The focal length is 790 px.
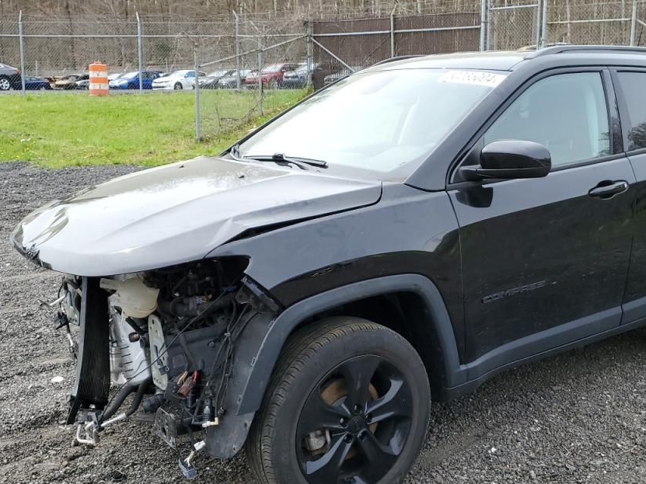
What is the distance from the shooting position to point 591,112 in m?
3.98

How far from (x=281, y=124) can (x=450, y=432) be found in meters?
1.95

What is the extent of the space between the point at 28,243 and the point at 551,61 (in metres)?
2.54

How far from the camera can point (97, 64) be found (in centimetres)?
2596

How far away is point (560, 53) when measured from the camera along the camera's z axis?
399 cm

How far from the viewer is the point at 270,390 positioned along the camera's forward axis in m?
2.95

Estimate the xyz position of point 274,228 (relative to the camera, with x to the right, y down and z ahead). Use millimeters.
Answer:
(-175, -50, 2951)

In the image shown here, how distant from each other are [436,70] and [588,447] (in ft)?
6.72

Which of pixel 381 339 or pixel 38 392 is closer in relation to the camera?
pixel 381 339

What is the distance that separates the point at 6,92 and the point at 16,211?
1650 cm

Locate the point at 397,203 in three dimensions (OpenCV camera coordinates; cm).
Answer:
(31, -16, 323)

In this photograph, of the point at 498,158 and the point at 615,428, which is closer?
the point at 498,158

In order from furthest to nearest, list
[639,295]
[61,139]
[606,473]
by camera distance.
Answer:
[61,139], [639,295], [606,473]

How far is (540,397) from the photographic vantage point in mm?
4217

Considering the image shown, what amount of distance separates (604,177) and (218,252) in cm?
208

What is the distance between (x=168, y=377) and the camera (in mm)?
2991

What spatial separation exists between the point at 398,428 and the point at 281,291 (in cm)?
84

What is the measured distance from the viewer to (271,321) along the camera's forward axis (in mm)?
2900

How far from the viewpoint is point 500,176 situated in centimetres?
328

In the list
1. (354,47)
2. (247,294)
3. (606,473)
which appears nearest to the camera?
(247,294)

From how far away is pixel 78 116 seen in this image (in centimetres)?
1958

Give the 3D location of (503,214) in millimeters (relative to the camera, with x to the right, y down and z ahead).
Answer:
(798, -121, 3458)

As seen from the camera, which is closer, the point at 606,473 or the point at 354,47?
the point at 606,473
